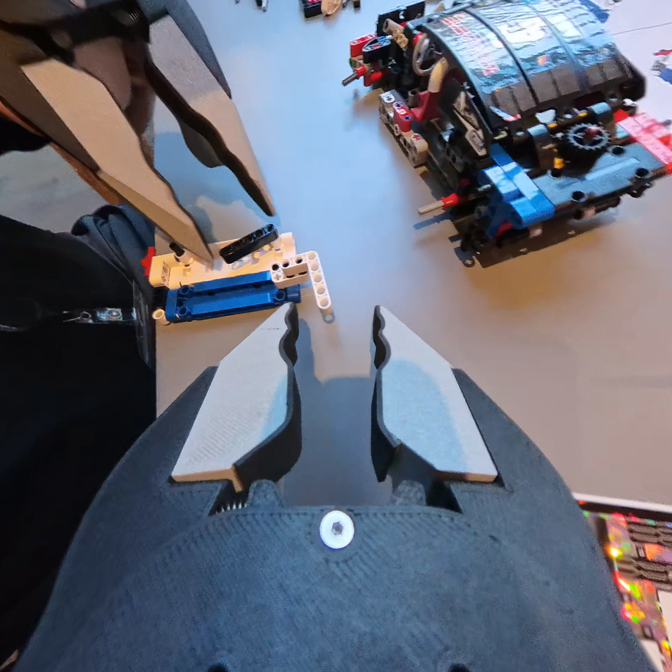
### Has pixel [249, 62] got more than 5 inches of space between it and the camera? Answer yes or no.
yes

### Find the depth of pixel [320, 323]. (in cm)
approximately 17.8 centimeters

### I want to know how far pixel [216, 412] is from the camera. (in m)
approximately 0.077 meters

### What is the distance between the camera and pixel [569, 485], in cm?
approximately 13.2 centimeters

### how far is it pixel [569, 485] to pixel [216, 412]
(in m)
approximately 0.160 meters

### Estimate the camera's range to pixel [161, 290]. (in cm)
approximately 19.7 centimeters

